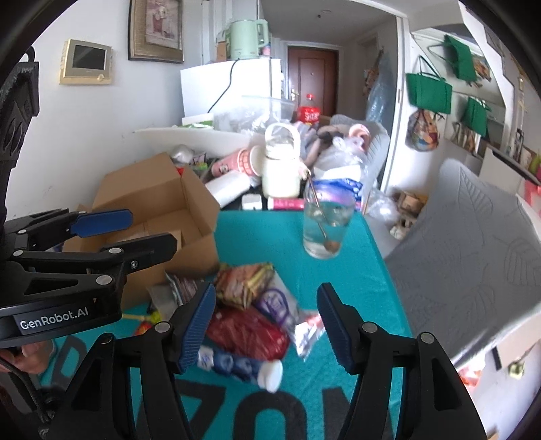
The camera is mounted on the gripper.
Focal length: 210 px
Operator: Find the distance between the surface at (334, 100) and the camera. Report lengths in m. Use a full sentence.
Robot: The range from the camera to the surface at (334, 100) is 3.095 m.
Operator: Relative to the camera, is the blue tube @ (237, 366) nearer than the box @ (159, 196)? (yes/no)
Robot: yes
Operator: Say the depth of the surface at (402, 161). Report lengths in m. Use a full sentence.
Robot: In this image, the depth of the surface at (402, 161) is roughly 1.588 m.
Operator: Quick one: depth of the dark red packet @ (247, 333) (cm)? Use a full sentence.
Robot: The depth of the dark red packet @ (247, 333) is 22.4 cm.
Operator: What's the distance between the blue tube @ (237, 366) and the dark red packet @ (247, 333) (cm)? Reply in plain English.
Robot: Straight-line distance, the blue tube @ (237, 366) to the dark red packet @ (247, 333): 5.2 cm.
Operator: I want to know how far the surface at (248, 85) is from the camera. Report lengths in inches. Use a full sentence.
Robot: From the viewpoint of this photo, the surface at (248, 85) is 32.3 in away.
